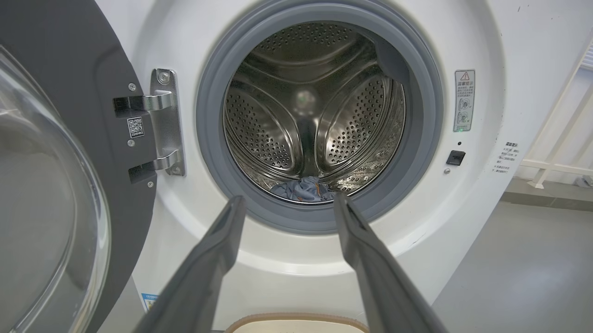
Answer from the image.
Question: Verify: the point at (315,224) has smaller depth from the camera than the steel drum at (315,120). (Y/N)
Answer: Y.

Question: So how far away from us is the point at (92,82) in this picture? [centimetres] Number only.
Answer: 17.4

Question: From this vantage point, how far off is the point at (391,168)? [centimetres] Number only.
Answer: 33.8

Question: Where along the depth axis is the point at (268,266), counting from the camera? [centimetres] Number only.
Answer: 37.4

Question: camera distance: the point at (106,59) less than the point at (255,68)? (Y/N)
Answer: Y.

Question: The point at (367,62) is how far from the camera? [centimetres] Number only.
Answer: 50.2

